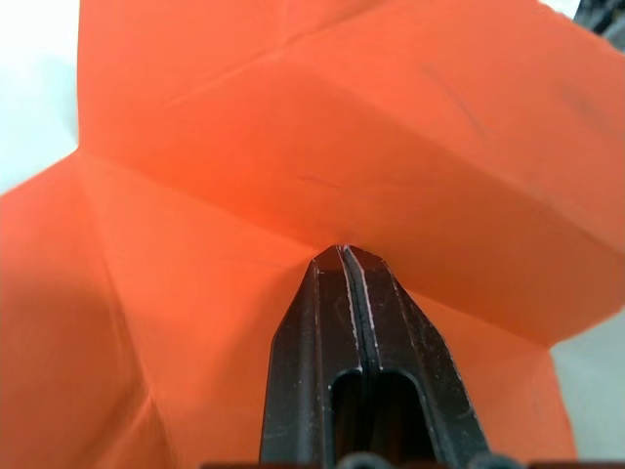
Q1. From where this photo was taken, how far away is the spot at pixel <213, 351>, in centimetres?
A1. Roughly 8.5 cm.

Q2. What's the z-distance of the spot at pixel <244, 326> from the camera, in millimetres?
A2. Around 89 mm.

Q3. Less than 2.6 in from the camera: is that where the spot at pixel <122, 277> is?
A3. No.

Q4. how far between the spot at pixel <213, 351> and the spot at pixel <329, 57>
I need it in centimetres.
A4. Close to 6.5 cm.

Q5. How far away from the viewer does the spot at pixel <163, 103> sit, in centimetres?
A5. I'd estimate 8.2 cm.

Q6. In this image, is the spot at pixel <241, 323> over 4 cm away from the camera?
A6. Yes.

